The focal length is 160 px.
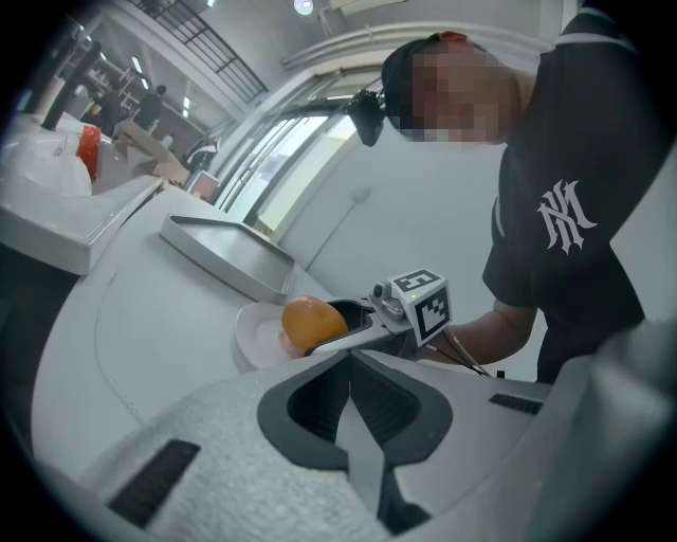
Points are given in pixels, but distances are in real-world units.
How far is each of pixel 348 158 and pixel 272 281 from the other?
98.5 centimetres

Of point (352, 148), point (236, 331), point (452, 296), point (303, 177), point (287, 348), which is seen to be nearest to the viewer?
point (236, 331)

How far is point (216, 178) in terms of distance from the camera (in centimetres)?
229.1

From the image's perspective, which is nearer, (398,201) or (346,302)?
(346,302)

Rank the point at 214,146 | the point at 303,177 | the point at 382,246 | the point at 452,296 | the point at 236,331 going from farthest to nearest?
1. the point at 214,146
2. the point at 303,177
3. the point at 382,246
4. the point at 452,296
5. the point at 236,331

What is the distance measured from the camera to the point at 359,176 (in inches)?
34.12

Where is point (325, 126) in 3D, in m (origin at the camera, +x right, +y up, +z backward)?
(-0.196, 1.780, -1.566)

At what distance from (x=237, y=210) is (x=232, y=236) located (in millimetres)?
1896

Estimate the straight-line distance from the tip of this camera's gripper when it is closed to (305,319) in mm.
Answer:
80

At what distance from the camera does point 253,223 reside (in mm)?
1673

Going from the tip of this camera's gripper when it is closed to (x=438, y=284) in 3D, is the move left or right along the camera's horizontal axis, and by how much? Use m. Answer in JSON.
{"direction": "right", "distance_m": 0.115}

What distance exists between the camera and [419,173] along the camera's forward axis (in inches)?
28.77

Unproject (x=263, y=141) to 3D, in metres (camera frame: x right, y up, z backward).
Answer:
(-1.265, 2.123, -2.039)

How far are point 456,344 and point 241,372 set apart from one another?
292 millimetres

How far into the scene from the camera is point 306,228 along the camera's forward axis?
3.032 ft

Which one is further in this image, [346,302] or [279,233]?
[279,233]

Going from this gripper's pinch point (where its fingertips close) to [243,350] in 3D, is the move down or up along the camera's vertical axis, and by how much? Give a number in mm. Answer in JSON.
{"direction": "down", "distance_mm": 35}

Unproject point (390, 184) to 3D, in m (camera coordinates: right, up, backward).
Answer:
(0.268, 0.465, -0.780)

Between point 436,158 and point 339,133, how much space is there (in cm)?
135.4

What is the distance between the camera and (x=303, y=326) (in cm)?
17.1

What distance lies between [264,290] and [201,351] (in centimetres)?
14.0

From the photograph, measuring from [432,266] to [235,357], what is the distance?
2.335 feet

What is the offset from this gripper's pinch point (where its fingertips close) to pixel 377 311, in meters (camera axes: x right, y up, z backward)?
(0.040, -0.002, -0.097)

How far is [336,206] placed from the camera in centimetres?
87.6

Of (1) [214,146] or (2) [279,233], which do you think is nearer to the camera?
(2) [279,233]

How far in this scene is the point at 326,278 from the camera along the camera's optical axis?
0.804m

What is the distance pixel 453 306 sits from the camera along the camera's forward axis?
1.854 ft
